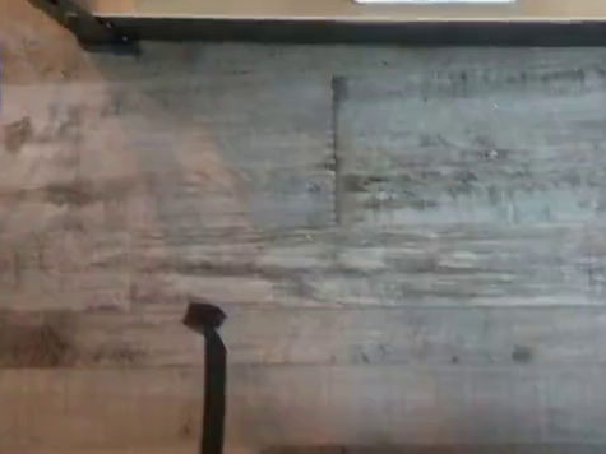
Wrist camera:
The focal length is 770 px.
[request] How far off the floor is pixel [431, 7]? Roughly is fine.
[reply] 8 centimetres.
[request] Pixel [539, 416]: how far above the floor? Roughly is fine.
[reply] 0 centimetres.
